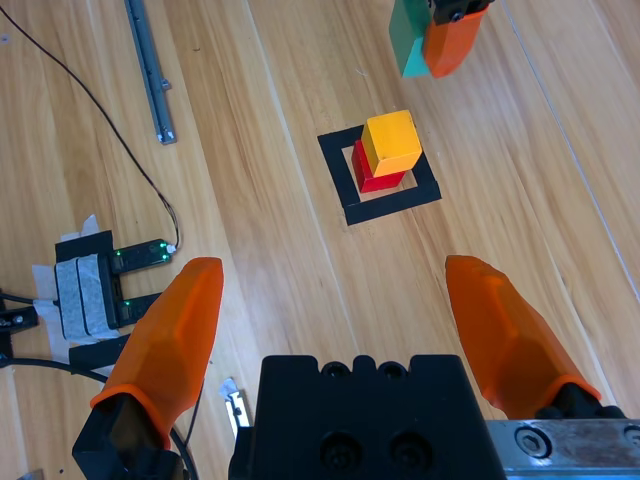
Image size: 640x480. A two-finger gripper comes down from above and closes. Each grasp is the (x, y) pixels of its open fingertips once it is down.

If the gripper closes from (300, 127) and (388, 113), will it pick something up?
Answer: No

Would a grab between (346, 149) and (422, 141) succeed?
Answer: Yes

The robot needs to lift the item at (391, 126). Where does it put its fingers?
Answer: [[342, 163], [431, 141]]

